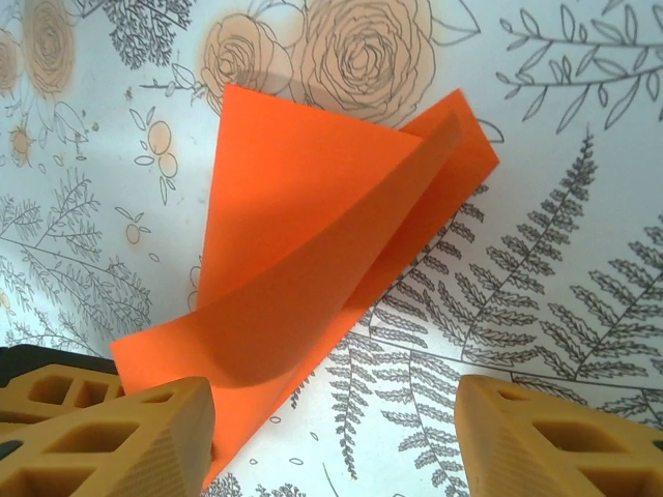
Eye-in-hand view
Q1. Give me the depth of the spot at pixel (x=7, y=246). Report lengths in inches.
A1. about 8.8 in

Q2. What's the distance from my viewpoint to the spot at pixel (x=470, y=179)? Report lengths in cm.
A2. about 9.2 cm

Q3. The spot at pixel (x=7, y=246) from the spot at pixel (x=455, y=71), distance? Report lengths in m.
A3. about 0.250 m

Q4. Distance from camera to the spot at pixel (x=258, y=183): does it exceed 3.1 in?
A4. yes

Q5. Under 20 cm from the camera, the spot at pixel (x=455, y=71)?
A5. yes

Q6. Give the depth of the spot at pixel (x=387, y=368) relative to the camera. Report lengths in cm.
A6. about 11.3 cm

